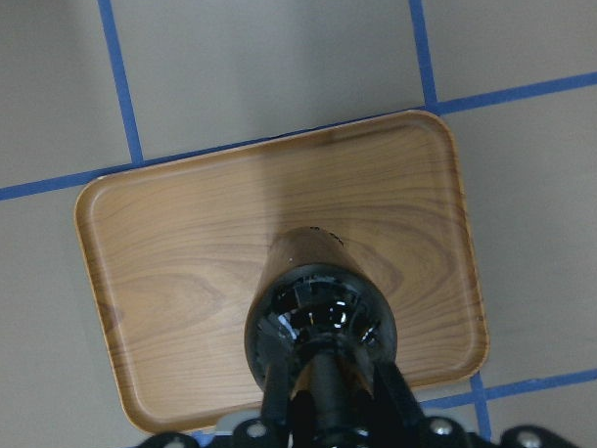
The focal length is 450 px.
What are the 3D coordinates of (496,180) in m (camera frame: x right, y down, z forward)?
(0.161, -0.035, 0.368)

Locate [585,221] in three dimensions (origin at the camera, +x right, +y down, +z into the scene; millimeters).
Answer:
(235, -2, 370)

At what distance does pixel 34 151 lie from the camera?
0.38 m

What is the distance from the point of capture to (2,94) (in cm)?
37.2

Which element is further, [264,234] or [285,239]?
[264,234]

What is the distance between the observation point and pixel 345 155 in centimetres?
36.7

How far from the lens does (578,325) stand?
37.8cm

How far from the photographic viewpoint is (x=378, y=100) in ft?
1.20

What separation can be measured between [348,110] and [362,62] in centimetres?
3.9

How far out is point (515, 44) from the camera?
0.36m

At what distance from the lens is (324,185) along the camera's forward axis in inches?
14.55

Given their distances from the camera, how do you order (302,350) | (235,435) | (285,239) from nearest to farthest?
(235,435) < (302,350) < (285,239)

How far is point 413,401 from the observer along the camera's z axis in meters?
0.13

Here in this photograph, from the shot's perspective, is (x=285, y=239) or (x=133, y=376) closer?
(x=285, y=239)

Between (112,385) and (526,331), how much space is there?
35.6cm

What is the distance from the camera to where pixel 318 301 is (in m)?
0.20

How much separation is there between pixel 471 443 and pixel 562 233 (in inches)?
12.46

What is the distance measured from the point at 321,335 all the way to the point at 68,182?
0.29 metres

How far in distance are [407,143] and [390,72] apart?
5.8 cm

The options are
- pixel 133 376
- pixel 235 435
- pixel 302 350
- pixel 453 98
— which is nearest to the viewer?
pixel 235 435

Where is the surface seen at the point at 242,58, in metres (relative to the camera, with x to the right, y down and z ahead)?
(-0.045, -0.134, 0.365)

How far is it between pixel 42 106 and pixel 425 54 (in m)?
0.31

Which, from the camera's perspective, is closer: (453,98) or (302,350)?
(302,350)
